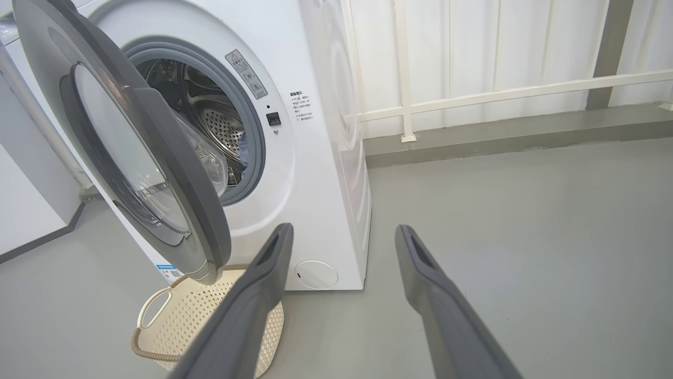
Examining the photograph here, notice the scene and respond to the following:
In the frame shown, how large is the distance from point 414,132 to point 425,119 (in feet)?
0.264

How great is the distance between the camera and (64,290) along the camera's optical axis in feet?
2.870

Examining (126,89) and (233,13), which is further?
(233,13)

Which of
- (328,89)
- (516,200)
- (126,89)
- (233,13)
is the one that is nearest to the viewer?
(126,89)

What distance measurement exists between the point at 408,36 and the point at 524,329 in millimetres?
1065

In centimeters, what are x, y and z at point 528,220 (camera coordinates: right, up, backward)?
(55.3, -9.4, -72.8)

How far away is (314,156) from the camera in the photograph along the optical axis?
45.3cm

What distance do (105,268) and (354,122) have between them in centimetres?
105.5

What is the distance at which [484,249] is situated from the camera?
2.203ft

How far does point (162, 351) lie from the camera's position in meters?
0.534

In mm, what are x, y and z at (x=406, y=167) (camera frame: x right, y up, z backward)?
(333, 96, -1219)

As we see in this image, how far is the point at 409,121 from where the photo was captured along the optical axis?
116.8 cm

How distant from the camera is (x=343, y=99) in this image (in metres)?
0.569

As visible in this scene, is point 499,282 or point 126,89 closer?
point 126,89

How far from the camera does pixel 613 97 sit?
1.120m

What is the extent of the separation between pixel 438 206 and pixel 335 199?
1.750 feet

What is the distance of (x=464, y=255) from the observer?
26.38 inches
